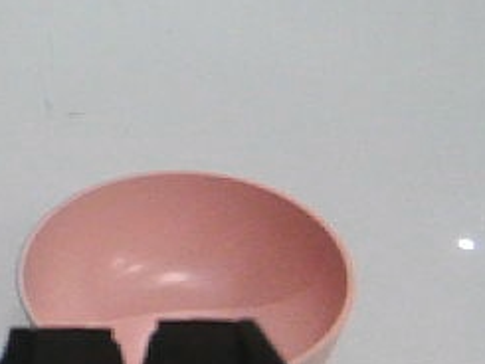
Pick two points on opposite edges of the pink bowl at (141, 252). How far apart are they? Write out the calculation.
Actual size ≈ 13.1 cm
Edges: (20, 278), (351, 274)
Size in pixels = sqrt((351 - 20)^2 + (278 - 274)^2) = 331 px
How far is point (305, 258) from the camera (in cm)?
41.7
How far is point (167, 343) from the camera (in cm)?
10.5
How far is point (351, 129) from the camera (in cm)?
59.0
